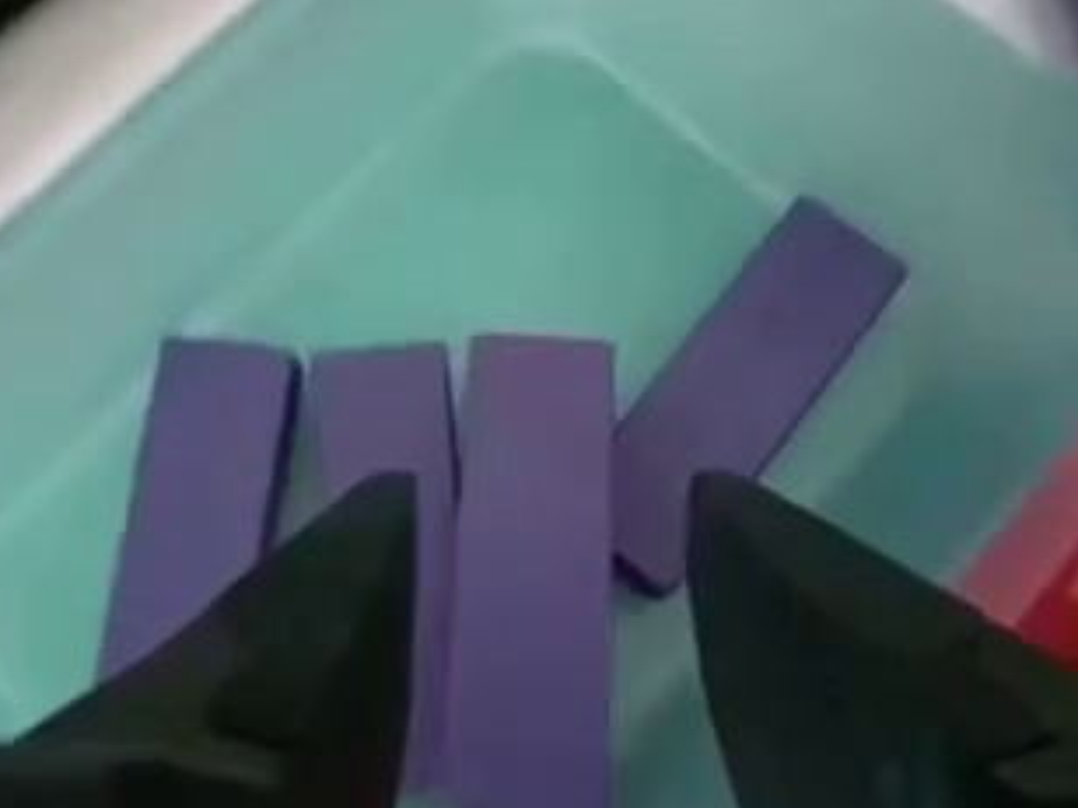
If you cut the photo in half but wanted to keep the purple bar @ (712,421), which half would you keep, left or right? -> Right
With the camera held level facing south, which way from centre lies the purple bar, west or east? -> West
